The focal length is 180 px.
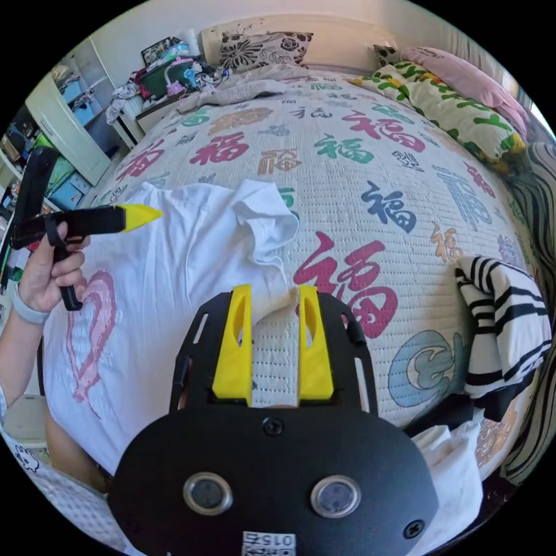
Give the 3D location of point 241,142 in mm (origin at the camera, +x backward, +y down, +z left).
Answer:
(-316, -294, 77)

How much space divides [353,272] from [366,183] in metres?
0.152

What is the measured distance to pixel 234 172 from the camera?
0.273m

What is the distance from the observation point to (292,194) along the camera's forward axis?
0.236 meters

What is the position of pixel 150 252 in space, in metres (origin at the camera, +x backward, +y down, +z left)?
(-0.234, -0.044, 0.200)

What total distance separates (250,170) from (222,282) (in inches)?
7.99

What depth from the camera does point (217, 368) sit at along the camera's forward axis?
6.4cm

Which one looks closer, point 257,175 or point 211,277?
point 211,277

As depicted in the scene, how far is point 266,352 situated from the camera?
0.559 ft

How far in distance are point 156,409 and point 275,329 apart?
7.63 inches

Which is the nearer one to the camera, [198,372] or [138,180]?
[198,372]

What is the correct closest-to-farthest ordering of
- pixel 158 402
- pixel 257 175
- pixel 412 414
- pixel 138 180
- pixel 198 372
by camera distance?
pixel 198 372
pixel 412 414
pixel 158 402
pixel 257 175
pixel 138 180

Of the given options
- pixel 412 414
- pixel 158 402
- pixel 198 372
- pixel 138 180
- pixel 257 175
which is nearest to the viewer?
pixel 198 372

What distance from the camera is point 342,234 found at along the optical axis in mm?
206

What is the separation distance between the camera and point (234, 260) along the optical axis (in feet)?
0.679

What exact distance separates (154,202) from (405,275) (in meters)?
0.428

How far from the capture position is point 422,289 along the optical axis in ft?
0.560

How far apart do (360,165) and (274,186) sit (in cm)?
15.4

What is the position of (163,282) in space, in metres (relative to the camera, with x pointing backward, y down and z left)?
(-0.212, 0.004, 0.158)

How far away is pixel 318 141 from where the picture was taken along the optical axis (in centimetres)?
28.4

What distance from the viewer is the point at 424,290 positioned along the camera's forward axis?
17.0 centimetres

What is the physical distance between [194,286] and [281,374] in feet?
0.478
